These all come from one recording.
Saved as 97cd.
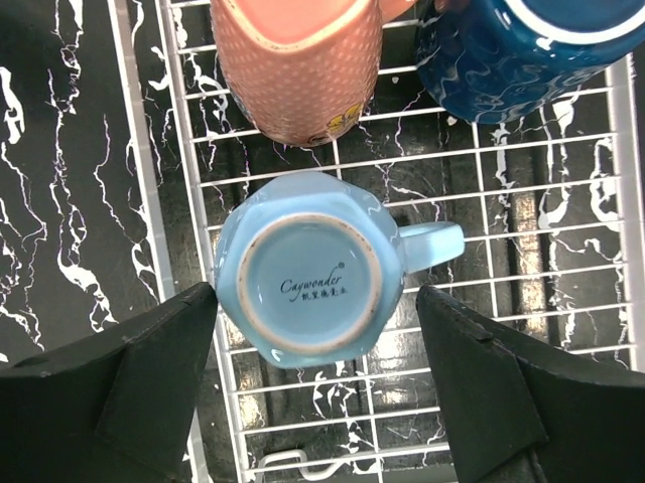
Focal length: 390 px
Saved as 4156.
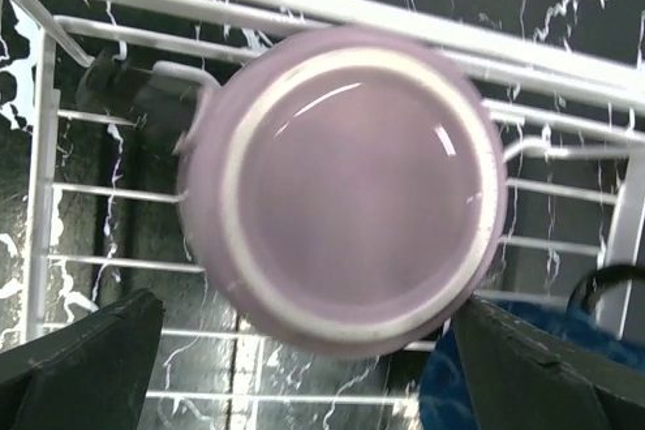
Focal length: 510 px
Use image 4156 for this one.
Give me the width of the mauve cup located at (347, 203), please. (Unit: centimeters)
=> 7.9 centimetres.
